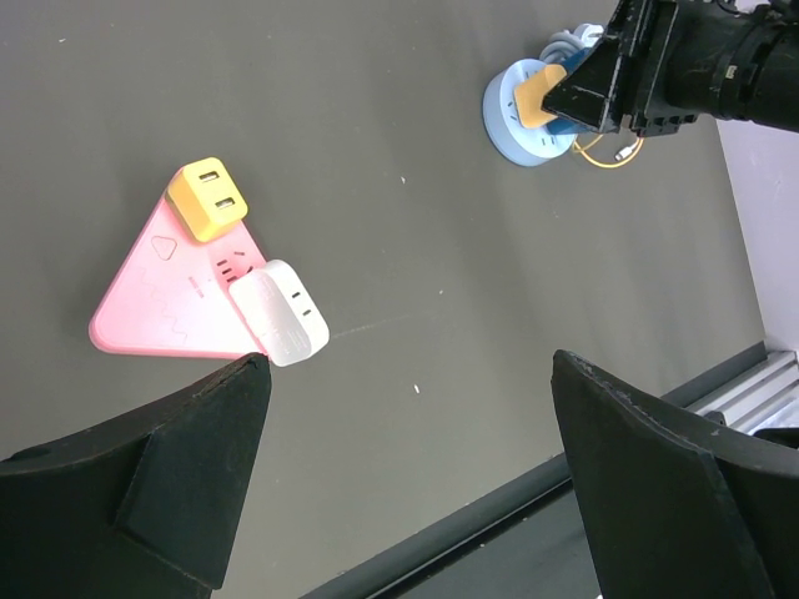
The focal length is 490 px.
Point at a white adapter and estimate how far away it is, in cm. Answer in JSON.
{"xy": [270, 296], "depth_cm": 30.1}
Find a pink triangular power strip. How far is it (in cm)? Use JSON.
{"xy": [165, 306], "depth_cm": 30.4}
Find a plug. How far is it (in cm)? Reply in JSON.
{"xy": [204, 196], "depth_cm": 28.5}
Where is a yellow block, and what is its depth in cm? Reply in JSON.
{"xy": [528, 94], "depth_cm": 44.7}
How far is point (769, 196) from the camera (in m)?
0.690
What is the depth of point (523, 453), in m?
0.479
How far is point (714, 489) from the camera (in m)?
0.067
